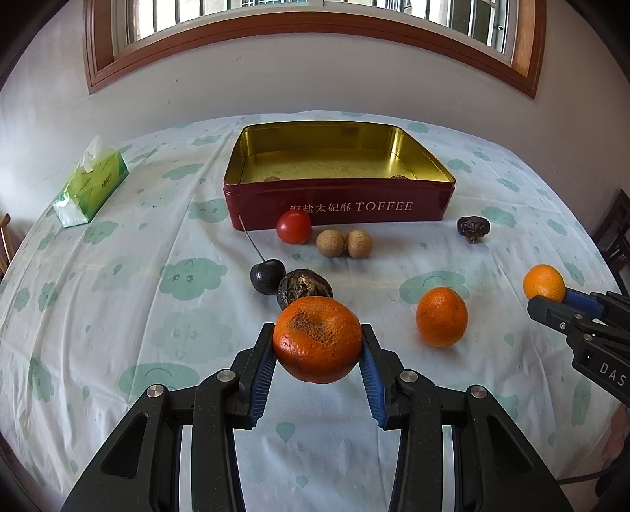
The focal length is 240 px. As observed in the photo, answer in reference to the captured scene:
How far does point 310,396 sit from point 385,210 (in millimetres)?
179

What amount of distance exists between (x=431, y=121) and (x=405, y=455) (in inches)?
32.02

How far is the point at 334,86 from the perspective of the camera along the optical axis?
0.53m

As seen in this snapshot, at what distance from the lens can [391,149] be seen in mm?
337

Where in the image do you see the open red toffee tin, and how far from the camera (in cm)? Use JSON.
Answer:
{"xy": [339, 201], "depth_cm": 21.4}

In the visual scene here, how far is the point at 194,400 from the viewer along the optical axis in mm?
67

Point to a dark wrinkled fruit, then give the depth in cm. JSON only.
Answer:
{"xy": [304, 286], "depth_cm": 15.5}

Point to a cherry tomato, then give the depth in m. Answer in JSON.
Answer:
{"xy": [293, 227], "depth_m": 0.198}

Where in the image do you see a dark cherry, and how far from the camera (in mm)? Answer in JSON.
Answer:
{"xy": [267, 276], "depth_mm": 169}

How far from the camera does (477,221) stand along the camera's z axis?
21.1 cm

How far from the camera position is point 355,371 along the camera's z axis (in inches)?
5.74

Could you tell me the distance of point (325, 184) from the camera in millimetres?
199

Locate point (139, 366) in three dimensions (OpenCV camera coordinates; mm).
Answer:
(-133, 75, 135)

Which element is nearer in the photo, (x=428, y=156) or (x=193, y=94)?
(x=428, y=156)

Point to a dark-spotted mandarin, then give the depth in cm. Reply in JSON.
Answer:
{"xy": [317, 339], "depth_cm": 9.6}

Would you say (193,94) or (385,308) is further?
(193,94)

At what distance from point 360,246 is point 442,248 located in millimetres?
96

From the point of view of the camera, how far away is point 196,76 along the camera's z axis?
46.3cm

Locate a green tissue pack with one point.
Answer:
(91,185)

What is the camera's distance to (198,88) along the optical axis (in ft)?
1.61

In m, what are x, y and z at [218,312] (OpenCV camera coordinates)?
(-0.074, 0.034, 0.170)

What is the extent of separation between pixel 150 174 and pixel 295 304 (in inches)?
14.82

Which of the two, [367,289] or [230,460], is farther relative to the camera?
[367,289]
